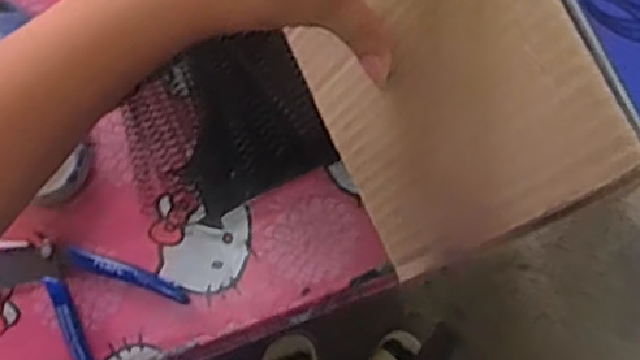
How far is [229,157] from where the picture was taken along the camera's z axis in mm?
564

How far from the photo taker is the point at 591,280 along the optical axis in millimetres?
1344

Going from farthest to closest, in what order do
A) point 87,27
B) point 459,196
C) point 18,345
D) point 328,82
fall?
point 18,345
point 328,82
point 459,196
point 87,27

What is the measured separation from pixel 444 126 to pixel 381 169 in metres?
0.05

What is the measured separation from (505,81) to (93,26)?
0.17m

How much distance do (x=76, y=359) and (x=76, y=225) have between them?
9.6cm

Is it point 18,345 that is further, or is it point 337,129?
point 18,345

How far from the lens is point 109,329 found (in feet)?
1.79

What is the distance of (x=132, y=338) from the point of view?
54.6 centimetres

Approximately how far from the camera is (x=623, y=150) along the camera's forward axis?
0.873 feet

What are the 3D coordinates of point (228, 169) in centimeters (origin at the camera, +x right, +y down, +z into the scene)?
(-6.9, -0.8, 56.3)

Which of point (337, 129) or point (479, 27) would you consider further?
point (337, 129)

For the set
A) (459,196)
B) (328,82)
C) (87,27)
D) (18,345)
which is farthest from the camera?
(18,345)

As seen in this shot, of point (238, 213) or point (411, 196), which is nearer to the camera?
point (411, 196)

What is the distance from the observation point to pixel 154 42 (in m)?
0.32

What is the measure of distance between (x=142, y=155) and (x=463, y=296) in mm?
923

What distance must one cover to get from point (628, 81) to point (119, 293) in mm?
380

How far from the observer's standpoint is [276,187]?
0.56 meters

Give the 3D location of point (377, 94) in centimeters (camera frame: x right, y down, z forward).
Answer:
(2.9, -4.3, 37.3)

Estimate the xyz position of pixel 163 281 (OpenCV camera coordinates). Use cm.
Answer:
(-11.4, 7.3, 55.0)

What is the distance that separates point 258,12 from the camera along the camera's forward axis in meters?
0.32

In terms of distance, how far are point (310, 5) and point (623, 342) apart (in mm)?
1197

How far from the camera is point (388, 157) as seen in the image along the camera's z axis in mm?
380
